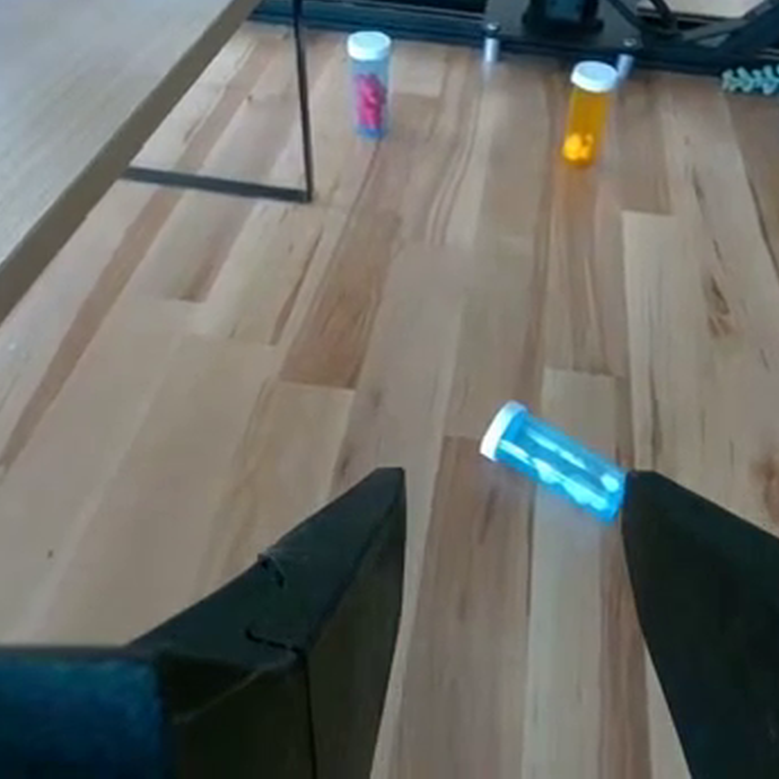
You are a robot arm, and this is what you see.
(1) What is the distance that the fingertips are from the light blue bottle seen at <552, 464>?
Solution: 205 mm
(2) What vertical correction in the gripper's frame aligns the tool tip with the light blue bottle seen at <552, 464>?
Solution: down 85 mm
